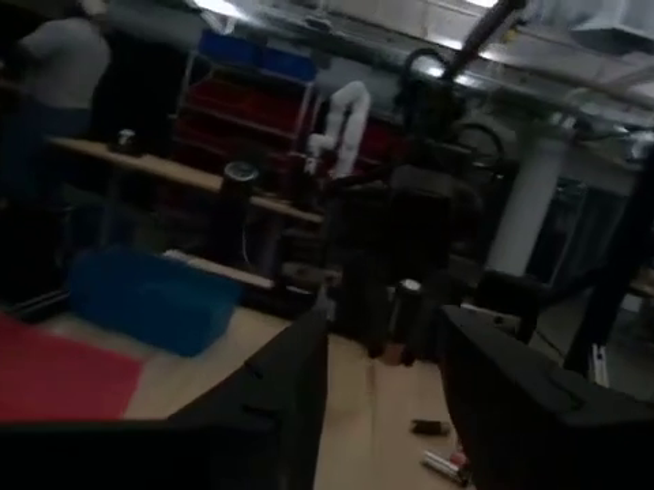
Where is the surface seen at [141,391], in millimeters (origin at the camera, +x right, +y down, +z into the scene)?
(-181, 143, 433)

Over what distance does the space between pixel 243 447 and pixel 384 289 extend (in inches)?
9.78

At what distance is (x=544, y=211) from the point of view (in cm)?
460.9

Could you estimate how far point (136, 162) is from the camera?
9.973 feet

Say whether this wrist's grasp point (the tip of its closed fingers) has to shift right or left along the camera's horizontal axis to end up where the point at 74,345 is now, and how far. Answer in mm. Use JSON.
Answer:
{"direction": "left", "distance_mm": 208}

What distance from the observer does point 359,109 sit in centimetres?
279.3

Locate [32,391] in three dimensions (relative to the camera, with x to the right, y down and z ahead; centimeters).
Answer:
(-22.9, 11.4, 34.7)

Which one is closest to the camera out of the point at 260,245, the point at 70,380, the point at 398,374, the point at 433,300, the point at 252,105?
the point at 433,300

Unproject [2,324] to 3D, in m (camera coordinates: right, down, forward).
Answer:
(-0.245, 0.060, 0.339)

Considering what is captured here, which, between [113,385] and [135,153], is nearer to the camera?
[113,385]

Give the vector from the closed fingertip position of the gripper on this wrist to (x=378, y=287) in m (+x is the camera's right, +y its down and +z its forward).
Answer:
(0.019, 0.008, 0.178)

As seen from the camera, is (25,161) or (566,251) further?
(566,251)

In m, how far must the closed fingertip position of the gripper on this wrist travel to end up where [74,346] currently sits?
0.318

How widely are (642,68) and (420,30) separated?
2.034m

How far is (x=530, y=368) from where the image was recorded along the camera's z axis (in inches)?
2.77

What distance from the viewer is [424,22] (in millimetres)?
4003

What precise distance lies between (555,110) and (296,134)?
8.918ft

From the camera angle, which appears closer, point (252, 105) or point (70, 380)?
point (70, 380)

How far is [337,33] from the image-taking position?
4173 millimetres

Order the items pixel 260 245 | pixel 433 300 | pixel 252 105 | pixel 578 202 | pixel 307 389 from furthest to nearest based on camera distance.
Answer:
1. pixel 578 202
2. pixel 252 105
3. pixel 260 245
4. pixel 433 300
5. pixel 307 389

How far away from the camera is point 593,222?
14.847ft

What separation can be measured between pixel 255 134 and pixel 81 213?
190.0cm

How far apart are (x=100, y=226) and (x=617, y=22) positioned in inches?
158.43

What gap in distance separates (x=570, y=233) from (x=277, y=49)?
3.516 m

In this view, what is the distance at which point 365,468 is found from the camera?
16.09 inches

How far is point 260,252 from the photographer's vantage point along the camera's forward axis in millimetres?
3267

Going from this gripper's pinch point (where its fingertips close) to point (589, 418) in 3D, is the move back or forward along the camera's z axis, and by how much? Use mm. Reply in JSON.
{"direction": "back", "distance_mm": 54}
